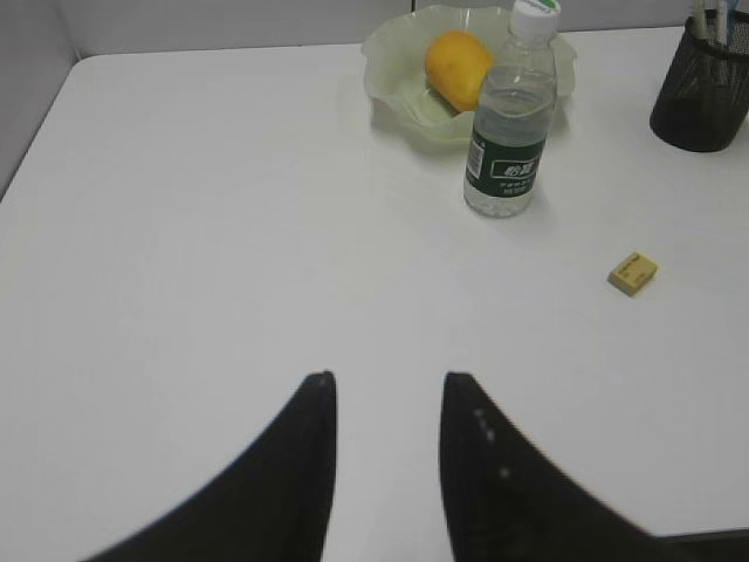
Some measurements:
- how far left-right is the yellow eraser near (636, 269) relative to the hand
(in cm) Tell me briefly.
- Best guess: 19.3 cm to the right.
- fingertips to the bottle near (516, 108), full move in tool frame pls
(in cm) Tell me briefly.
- 9.8 cm to the right, 2.9 cm up and 33.0 cm forward in the hand's frame.
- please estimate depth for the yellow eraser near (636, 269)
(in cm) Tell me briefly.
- The yellow eraser near (636, 269) sits about 43.8 cm away.
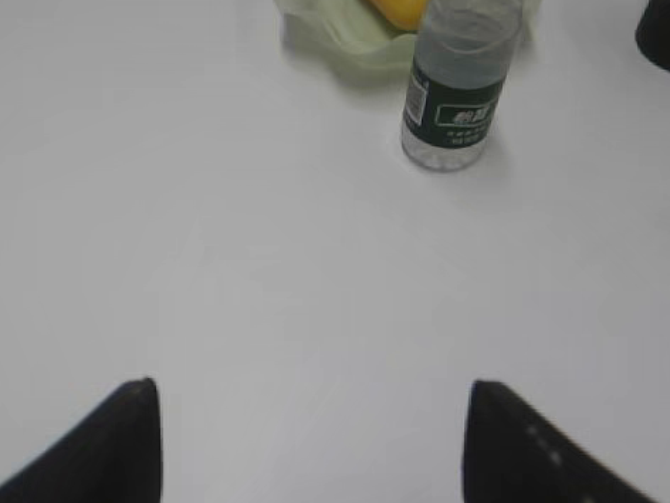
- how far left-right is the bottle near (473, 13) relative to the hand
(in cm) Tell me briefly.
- Best guess: 9.2 cm to the right.
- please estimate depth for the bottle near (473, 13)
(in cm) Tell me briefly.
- The bottle near (473, 13) sits about 38.0 cm away.
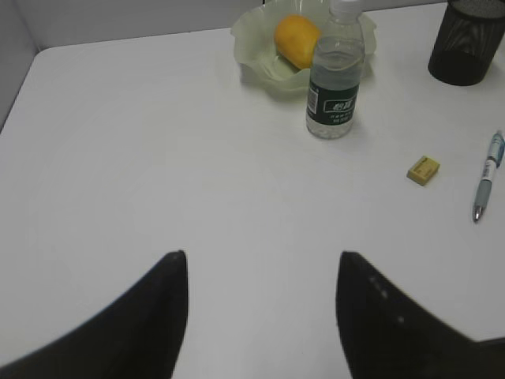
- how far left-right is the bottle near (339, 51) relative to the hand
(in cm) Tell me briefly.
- Best guess: 8.7 cm to the right.
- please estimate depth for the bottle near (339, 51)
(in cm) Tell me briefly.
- The bottle near (339, 51) sits about 41.2 cm away.
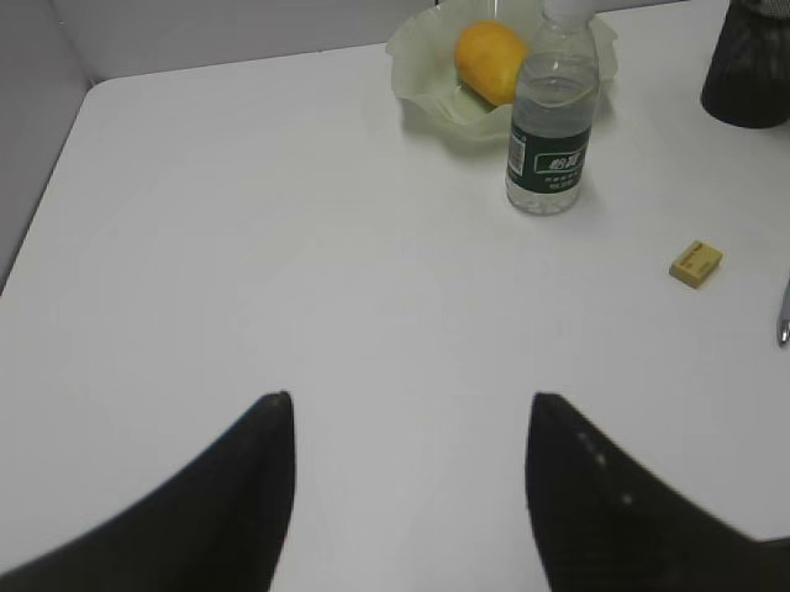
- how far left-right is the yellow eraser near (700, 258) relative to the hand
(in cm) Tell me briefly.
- Best guess: 21.0 cm to the right.
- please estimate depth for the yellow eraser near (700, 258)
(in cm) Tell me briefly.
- The yellow eraser near (700, 258) sits about 43.0 cm away.
